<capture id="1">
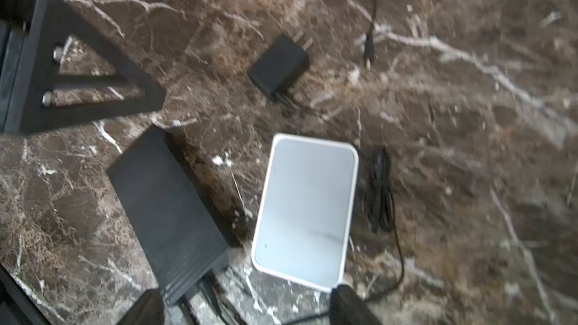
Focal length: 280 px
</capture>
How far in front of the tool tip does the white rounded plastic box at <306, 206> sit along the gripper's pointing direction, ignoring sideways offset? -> About 11.2 centimeters.
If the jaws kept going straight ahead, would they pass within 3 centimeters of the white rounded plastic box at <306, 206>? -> No.
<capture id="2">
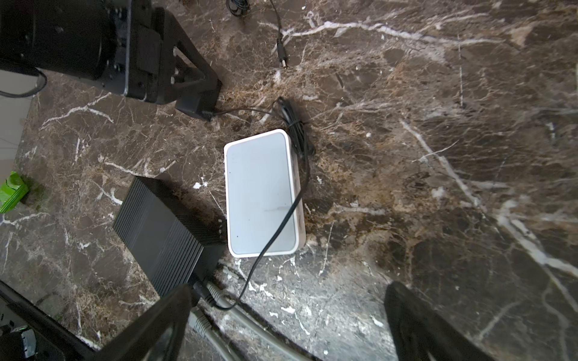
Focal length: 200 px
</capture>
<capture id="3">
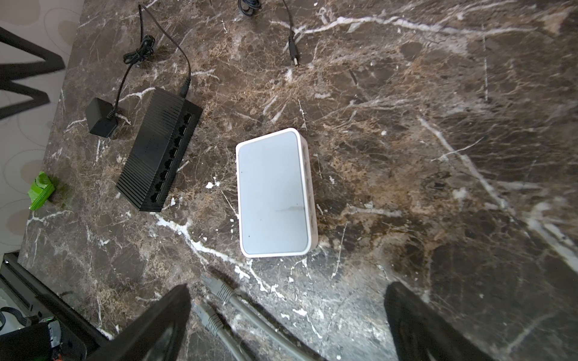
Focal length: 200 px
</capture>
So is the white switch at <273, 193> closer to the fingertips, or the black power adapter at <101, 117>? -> The white switch.
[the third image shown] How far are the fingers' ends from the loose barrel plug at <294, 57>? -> About 21.1 centimeters.
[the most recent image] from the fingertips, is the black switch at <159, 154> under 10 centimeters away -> No.
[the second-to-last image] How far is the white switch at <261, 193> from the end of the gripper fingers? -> About 9.9 centimeters.
